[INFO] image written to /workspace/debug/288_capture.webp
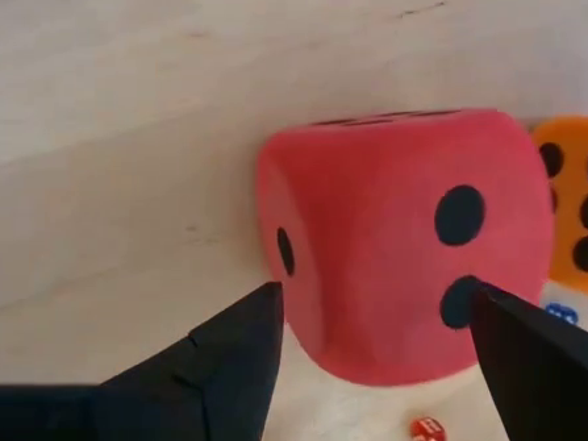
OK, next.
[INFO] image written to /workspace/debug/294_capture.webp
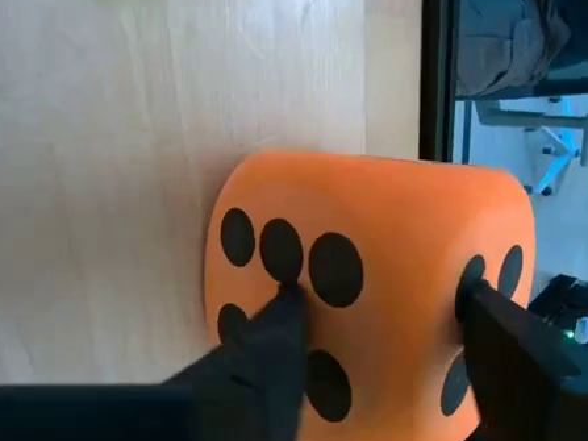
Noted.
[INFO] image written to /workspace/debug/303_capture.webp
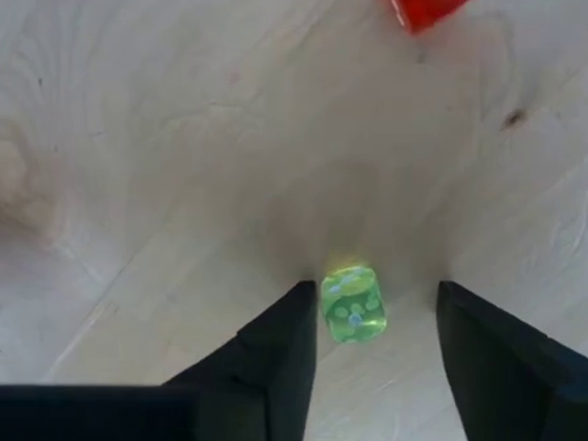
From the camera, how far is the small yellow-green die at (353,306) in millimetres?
roughly 101 millimeters
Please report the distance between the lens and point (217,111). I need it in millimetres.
roughly 102 millimeters
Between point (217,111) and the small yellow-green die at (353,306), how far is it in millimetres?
roughly 56 millimeters
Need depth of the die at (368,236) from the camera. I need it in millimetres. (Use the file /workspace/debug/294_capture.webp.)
roughly 90 millimeters
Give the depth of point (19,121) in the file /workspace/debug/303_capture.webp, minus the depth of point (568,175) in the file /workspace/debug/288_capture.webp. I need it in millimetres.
-103 millimeters
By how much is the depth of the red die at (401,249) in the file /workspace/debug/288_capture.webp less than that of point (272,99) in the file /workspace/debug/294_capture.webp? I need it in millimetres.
38 millimeters
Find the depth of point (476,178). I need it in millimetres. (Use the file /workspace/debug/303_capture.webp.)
roughly 101 millimeters
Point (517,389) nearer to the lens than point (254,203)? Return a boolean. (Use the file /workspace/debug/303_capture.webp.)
true
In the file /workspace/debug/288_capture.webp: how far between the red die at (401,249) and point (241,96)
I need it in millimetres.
roughly 102 millimeters
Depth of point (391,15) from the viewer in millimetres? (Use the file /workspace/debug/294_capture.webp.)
roughly 199 millimeters
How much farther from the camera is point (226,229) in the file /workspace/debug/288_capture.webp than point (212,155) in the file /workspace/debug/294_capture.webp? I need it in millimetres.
50 millimeters
